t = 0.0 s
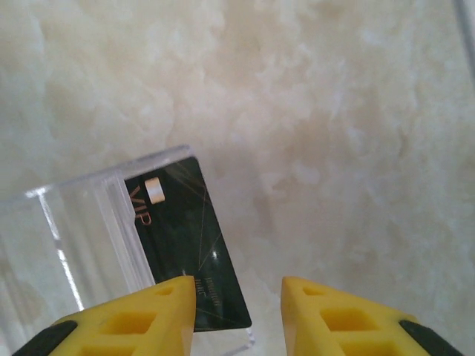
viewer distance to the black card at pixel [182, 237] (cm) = 14
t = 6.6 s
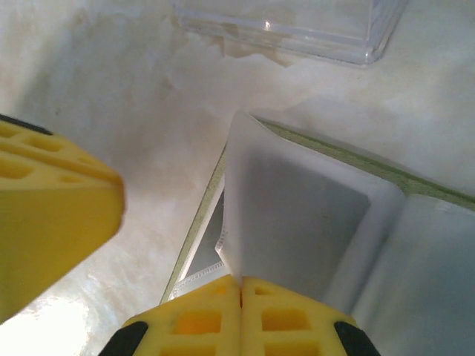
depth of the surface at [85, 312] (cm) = 17
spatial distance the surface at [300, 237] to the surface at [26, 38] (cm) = 27
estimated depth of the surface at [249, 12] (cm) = 14
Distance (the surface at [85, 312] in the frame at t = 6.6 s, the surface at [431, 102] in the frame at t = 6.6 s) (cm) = 20
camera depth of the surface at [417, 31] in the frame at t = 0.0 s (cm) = 27
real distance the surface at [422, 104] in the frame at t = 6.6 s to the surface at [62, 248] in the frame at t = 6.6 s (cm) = 12
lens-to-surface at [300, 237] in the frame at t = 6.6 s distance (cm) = 11
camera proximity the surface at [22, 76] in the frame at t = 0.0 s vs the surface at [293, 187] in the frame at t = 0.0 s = surface at [22, 76] in the frame at t = 0.0 s
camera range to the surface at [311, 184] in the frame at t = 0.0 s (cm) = 23
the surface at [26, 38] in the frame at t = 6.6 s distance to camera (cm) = 24
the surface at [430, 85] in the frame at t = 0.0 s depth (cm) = 27
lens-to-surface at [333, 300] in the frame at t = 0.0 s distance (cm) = 7
